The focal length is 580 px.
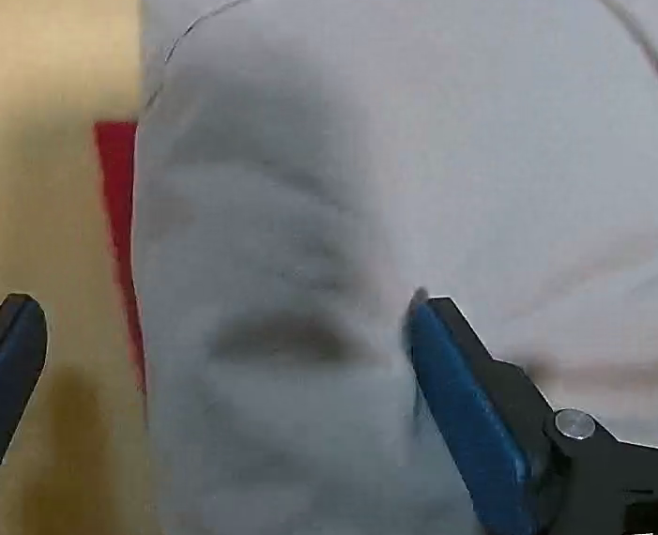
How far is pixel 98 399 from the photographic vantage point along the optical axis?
0.130 m

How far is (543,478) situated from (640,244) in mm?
106

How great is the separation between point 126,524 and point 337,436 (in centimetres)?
5.9

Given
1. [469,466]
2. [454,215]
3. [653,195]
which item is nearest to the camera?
[469,466]

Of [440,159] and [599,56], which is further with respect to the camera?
[599,56]

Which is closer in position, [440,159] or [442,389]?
[442,389]

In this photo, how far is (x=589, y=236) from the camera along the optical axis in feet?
0.491

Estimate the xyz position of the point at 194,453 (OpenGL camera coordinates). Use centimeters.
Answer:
(-2.3, -3.5, -10.2)

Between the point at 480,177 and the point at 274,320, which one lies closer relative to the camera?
the point at 274,320

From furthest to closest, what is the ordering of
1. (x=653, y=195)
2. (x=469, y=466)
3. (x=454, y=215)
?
(x=653, y=195), (x=454, y=215), (x=469, y=466)

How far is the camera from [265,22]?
0.436 feet

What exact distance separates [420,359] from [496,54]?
0.095 metres

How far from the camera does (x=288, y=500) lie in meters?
0.095

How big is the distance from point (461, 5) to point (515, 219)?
2.65 inches

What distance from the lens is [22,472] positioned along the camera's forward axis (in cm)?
11.5

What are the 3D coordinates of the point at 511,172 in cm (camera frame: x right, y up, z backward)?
(4.8, 2.3, -14.5)

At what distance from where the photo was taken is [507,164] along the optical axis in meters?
0.145

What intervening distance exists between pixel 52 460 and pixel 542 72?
0.170 meters

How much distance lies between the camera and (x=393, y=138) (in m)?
0.133

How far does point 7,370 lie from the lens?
0.088 metres

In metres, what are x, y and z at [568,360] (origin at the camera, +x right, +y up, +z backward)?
(0.061, -0.025, -0.137)

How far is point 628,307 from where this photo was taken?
149mm
